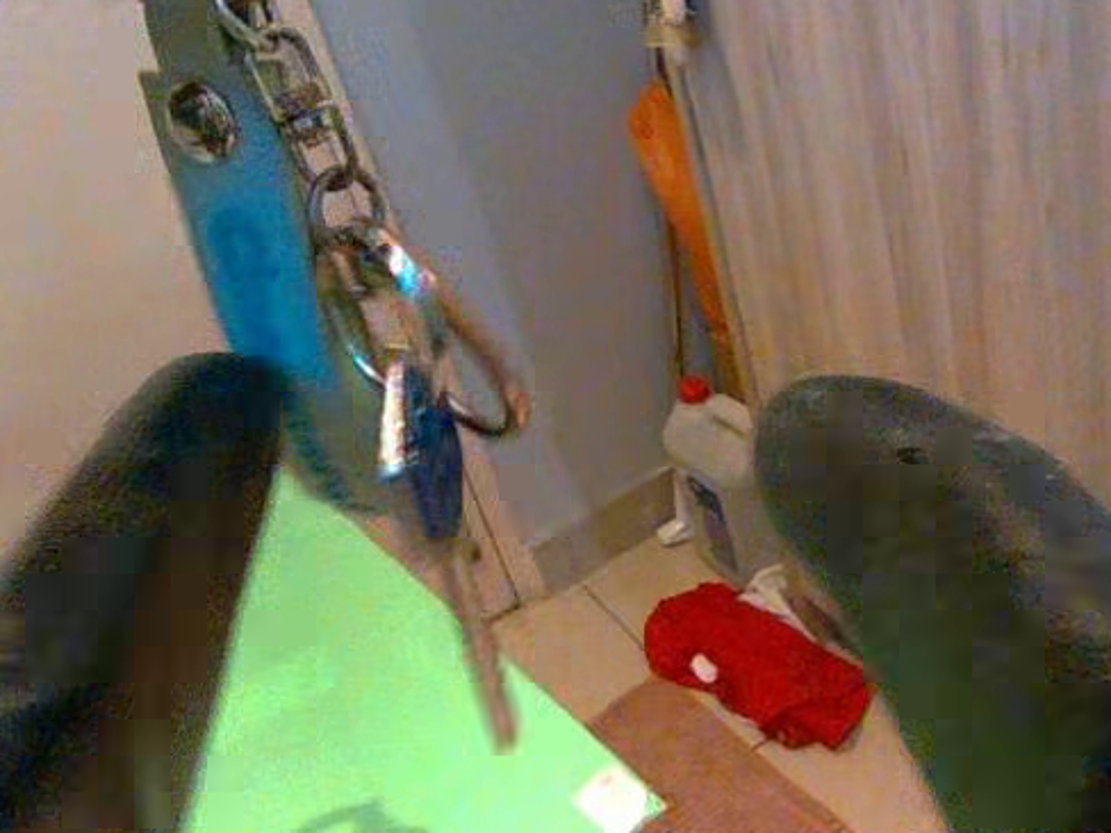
Q1. Is the red cloth @ (x=756, y=663) small enough across to fit between gripper fingers set to 18 centimeters? True or false?
A1. True

Q2. Left or right: in which direction does the red cloth @ (x=756, y=663) need to move to be horizontally centred, with the camera kept still?
A2. Left

